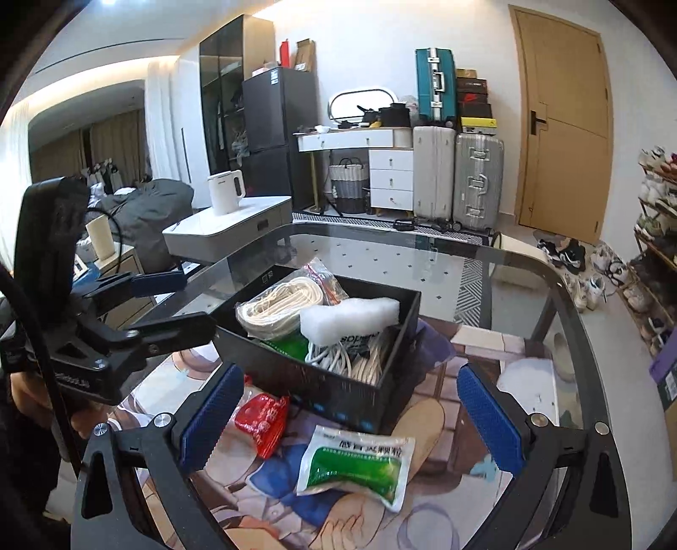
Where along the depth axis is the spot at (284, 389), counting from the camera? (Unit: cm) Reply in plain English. The camera sees the spot at (284, 389) at a depth of 21.0 cm.
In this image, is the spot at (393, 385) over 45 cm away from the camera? nope
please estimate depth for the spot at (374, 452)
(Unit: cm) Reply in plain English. Measured from the camera, the spot at (374, 452) is 17.3 cm away.
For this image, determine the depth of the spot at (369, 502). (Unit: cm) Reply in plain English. The spot at (369, 502) sits 14.5 cm from the camera.
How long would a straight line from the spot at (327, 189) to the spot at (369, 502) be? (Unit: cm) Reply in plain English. Straight-line distance, the spot at (327, 189) to the spot at (369, 502): 251.3 cm.
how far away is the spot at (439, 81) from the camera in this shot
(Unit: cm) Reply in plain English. The spot at (439, 81) lies at roughly 126.2 cm from the camera.
